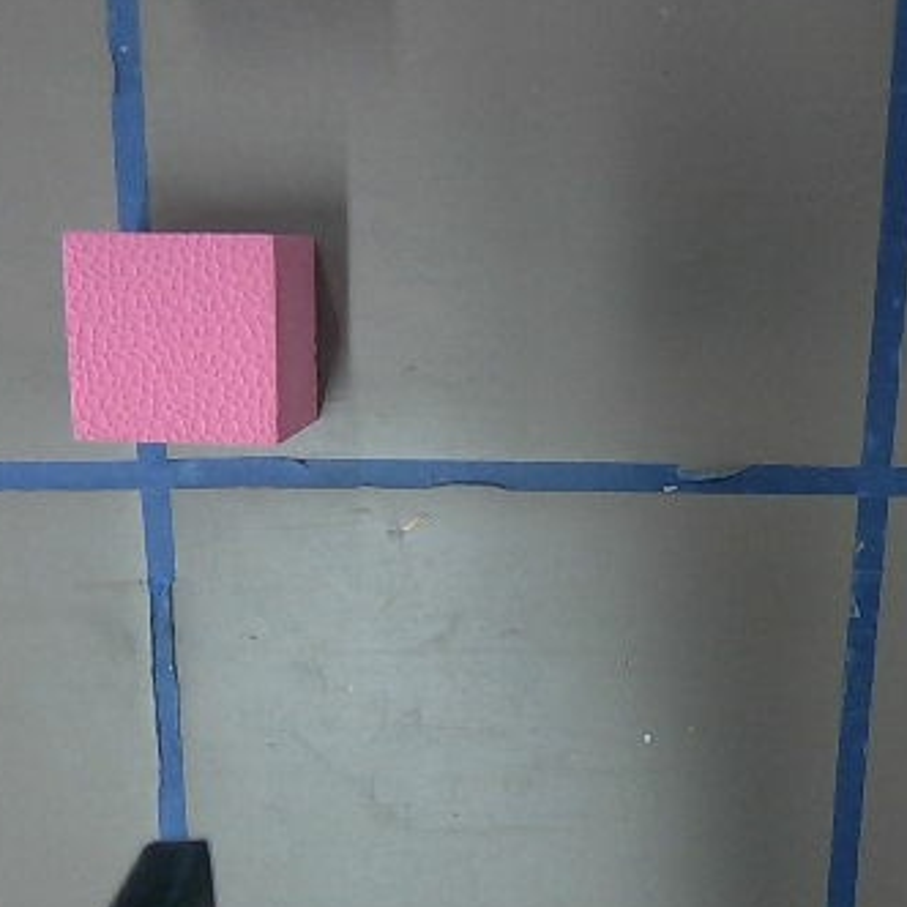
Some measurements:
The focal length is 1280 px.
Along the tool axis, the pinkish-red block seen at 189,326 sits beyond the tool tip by 21.2 centimetres.
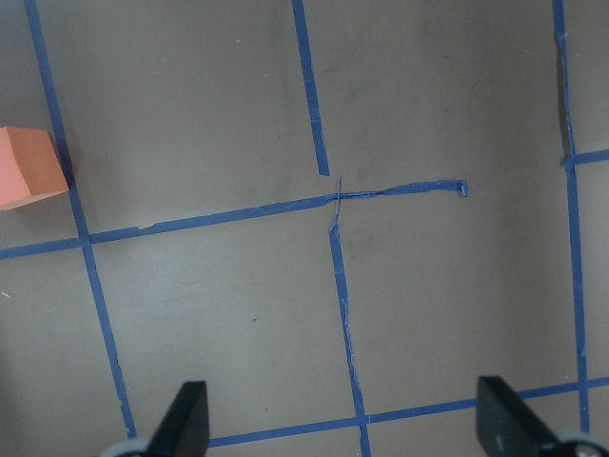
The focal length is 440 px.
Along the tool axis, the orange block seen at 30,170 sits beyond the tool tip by 22.9 centimetres.
